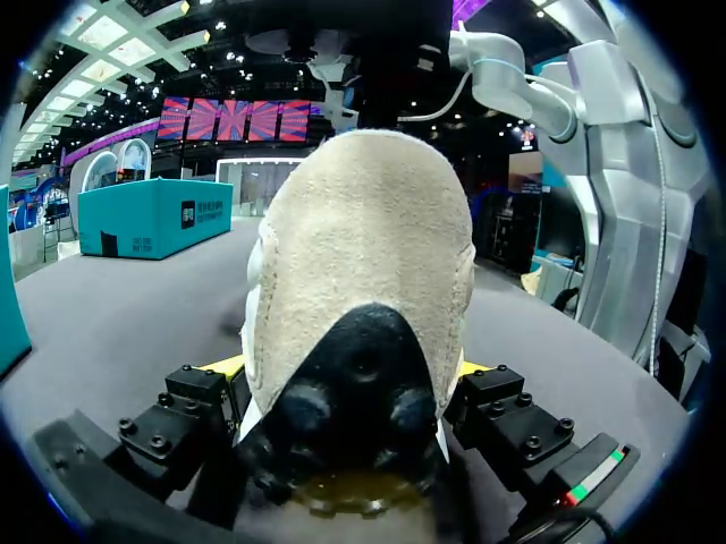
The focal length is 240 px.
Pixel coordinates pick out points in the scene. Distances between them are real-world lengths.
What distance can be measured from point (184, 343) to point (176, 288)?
0.13m

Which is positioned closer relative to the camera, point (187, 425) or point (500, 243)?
point (187, 425)

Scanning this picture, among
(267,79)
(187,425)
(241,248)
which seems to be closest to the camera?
(187,425)

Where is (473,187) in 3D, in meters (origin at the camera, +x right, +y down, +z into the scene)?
(2.728, -1.937, 4.831)

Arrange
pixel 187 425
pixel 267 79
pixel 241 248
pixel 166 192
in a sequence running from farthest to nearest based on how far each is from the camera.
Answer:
pixel 267 79
pixel 241 248
pixel 166 192
pixel 187 425

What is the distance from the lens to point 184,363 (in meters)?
0.12

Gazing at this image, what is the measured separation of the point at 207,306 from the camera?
202mm

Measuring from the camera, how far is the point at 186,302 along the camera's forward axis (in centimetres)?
20.3

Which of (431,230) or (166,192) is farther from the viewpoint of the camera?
(166,192)

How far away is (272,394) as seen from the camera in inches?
2.27

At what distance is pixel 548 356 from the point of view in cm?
15.6

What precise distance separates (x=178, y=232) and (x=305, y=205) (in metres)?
0.45

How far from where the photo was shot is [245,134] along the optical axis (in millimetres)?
4297

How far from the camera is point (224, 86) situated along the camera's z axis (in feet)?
11.72

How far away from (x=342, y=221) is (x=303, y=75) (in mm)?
5502

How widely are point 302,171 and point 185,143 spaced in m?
6.09

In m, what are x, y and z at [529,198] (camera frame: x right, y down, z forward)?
(3.096, -1.293, 3.316)

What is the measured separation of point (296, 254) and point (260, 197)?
229.31 inches

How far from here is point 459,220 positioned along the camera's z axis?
6.3 centimetres

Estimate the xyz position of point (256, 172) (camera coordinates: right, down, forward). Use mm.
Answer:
(-2274, -2279, 4895)

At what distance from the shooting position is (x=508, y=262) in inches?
152.70

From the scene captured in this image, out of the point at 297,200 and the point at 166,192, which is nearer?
the point at 297,200

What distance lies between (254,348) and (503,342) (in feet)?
0.69
